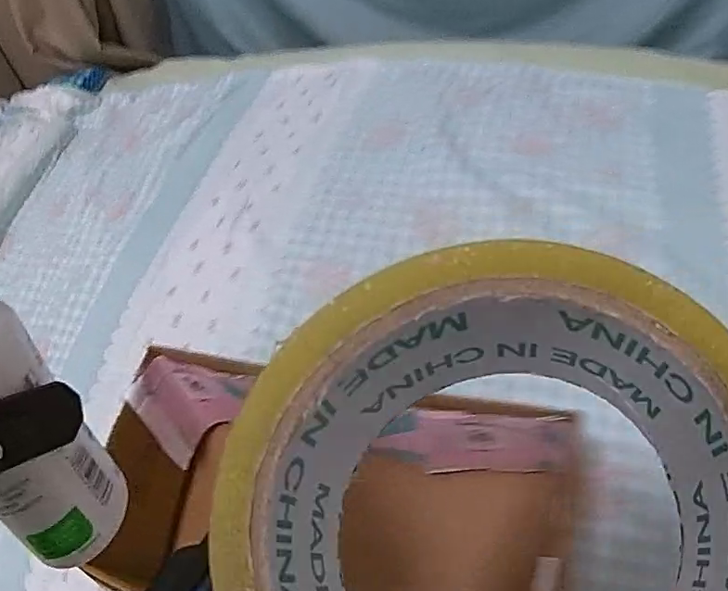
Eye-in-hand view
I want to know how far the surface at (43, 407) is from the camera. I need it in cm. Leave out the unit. 15.9
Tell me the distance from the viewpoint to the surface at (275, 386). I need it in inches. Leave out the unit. 3.7
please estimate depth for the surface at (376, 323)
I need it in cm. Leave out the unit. 9.5
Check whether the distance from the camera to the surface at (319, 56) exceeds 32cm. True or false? True.
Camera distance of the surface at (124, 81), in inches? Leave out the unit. 35.2
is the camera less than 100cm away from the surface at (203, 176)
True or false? True.
